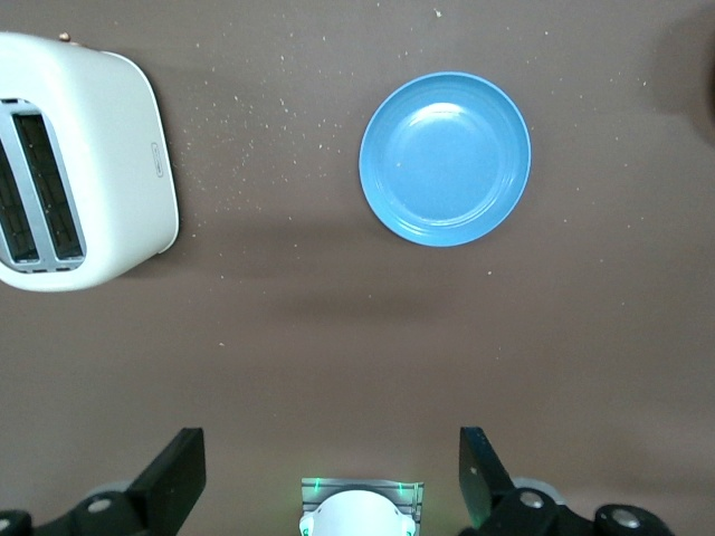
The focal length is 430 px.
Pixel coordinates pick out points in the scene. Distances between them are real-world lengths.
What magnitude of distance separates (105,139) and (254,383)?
14.86 inches

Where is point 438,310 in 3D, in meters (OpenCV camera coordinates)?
(0.105, 0.052, 0.589)

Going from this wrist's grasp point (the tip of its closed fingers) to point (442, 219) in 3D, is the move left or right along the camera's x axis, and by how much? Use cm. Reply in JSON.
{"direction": "right", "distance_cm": 11.2}

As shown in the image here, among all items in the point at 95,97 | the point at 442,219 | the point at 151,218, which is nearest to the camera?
the point at 95,97

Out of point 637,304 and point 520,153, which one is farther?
point 637,304

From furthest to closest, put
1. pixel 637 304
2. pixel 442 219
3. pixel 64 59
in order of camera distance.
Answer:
pixel 637 304 > pixel 442 219 > pixel 64 59

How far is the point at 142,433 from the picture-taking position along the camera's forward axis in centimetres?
65.8

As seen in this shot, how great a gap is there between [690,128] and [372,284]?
0.426m

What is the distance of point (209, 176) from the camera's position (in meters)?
0.530

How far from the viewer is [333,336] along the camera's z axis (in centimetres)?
60.2

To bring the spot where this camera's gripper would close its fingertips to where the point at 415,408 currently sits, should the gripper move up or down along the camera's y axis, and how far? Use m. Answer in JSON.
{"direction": "down", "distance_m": 0.138}

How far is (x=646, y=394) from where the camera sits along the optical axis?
630 millimetres

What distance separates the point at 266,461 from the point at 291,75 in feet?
1.828

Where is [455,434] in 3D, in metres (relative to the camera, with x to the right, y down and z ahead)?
(0.143, 0.246, 0.656)

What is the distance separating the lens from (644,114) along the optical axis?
1.658ft

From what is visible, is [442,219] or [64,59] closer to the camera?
[64,59]

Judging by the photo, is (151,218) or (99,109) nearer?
(99,109)

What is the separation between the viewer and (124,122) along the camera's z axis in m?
0.422

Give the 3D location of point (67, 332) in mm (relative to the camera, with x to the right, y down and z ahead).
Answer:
(-411, 83, 601)

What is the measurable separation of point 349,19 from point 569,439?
2.150 ft

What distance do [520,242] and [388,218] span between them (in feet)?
0.579

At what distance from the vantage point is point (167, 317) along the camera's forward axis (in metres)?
0.593

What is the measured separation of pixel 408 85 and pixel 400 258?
0.683 ft

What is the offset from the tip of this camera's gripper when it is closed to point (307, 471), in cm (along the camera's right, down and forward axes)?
(-7.4, 25.2, 51.6)

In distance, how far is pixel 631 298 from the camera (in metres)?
0.581

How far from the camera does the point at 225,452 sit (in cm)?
67.0

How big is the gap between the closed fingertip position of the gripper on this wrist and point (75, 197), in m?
0.343
